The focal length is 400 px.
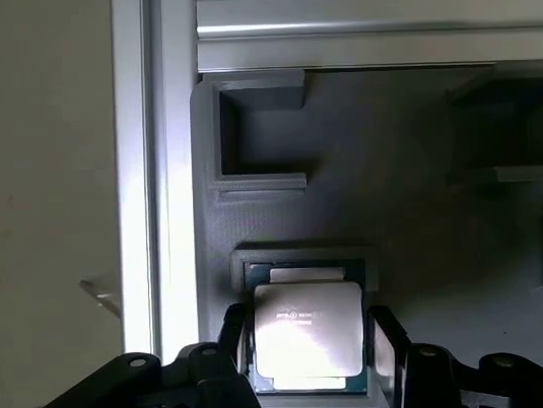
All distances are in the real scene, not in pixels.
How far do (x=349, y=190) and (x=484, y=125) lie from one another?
61 mm

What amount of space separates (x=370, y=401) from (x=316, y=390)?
0.022 metres

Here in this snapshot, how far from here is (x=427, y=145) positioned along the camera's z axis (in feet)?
0.535

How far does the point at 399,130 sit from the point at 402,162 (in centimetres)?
1.3

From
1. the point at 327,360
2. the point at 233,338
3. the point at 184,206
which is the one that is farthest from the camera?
the point at 184,206

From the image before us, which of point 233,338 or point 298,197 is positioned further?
point 298,197

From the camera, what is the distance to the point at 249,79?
0.131 meters

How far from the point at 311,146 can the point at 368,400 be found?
0.345 ft

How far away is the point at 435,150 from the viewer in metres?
0.163

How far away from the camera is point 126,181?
0.174m

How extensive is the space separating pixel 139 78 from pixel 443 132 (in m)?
0.130

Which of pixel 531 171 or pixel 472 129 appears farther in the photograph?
pixel 472 129

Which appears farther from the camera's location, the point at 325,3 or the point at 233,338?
the point at 325,3

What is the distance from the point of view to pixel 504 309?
16.3 centimetres

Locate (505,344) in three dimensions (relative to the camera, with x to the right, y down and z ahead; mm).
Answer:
(97, 58, 163)

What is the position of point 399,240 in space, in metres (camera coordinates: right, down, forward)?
(0.053, 0.015, 0.165)

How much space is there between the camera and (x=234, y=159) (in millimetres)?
159

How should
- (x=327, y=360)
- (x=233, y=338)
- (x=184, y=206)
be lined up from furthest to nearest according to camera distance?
(x=184, y=206), (x=327, y=360), (x=233, y=338)

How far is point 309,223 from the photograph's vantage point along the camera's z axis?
0.546 feet

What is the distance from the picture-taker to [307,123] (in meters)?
0.165

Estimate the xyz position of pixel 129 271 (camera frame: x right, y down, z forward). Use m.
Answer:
(-0.062, 0.030, 0.175)

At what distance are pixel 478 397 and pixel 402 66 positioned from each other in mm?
128

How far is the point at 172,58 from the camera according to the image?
0.173 m
